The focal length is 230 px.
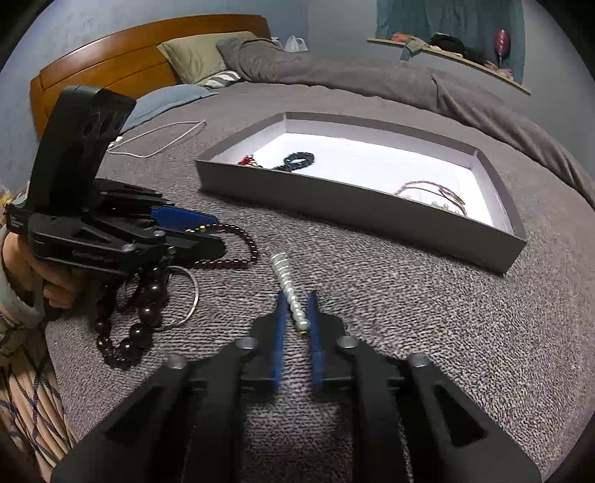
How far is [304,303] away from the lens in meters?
0.119

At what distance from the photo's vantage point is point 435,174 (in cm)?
22.2

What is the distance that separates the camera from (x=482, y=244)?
11.9 cm

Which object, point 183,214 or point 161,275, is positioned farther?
point 183,214

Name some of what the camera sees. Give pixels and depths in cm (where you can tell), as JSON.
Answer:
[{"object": "white cable", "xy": [164, 138]}, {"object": "wooden headboard", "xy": [112, 63]}, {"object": "short pearl strand", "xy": [286, 279]}, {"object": "metal ring", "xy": [190, 297]}, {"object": "box", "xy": [353, 208], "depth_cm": 15.3}]

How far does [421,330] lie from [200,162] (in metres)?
0.216

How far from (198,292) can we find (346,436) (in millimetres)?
113

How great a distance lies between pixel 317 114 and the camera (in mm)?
293

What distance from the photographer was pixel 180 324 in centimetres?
11.4

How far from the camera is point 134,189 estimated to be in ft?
0.518

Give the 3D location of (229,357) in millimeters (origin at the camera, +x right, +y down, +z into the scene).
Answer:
(-23, 39, 70)

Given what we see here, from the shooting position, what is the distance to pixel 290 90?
66.3 cm

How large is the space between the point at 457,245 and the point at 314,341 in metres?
0.121

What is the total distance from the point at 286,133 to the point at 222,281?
0.277 meters

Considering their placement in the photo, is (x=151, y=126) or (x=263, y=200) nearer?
(x=263, y=200)

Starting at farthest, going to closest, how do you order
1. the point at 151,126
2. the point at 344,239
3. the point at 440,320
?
the point at 151,126 > the point at 344,239 > the point at 440,320

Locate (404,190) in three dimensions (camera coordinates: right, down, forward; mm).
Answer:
(105, -52, 199)

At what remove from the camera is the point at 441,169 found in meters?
0.232
